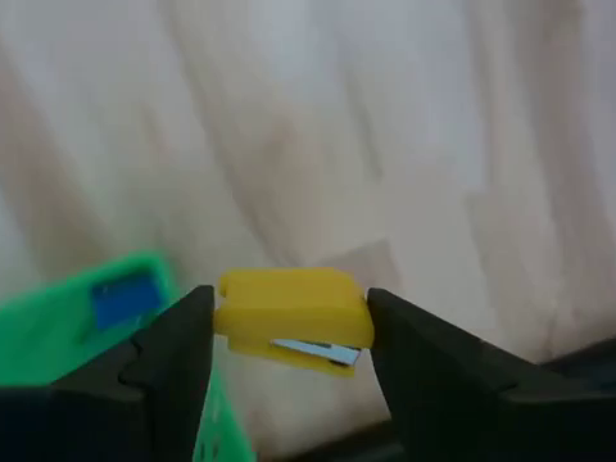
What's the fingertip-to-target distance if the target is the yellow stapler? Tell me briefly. Around 0.019 metres to the yellow stapler.
